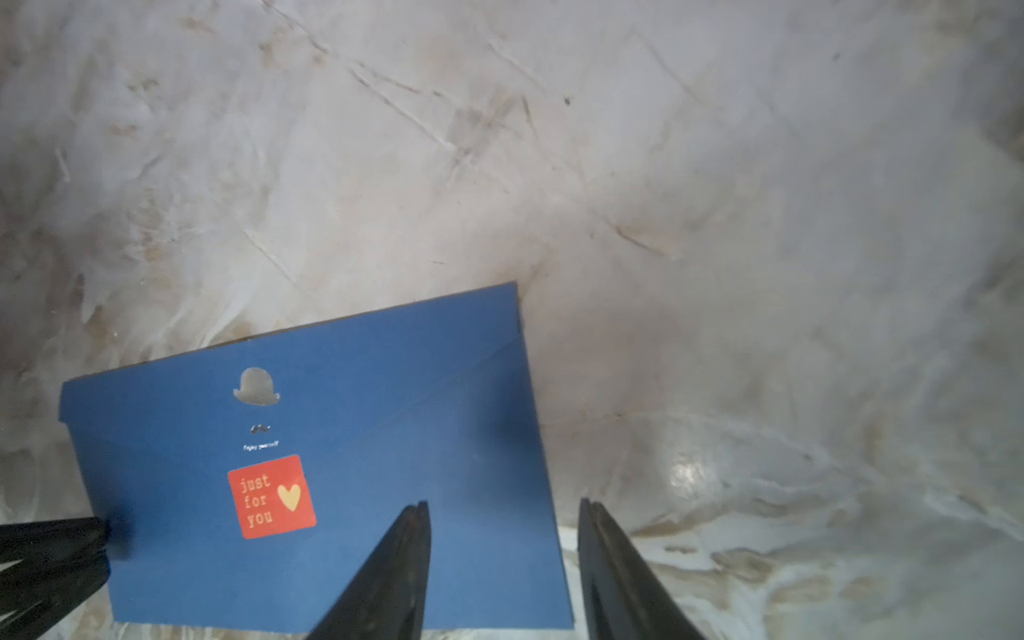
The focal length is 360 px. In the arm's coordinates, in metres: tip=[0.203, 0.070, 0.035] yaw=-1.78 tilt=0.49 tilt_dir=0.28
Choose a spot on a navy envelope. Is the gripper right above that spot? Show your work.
Navy envelope: pixel (403, 412)
Where the gripper would land: (525, 478)
Error right in the image: about -0.044 m
Error up in the image: about 0.018 m
Image right, in the arm's axes = (cos(yaw), sin(yaw)) = (cos(-1.78), sin(-1.78)) = (-0.208, -0.978)
Image up, in the arm's axes = (-sin(yaw), cos(yaw)) = (0.978, -0.208)
Move = error right * image right + error up * image up = -0.044 * (-0.208, -0.978) + 0.018 * (0.978, -0.208) = (0.027, 0.039) m
Goal = tip + move = (0.203, 0.070) + (0.027, 0.039) = (0.230, 0.109) m
Distance to move = sqrt(0.027^2 + 0.039^2) = 0.047 m
Lined up (within 0.02 m)? 0.047 >= 0.02, so no
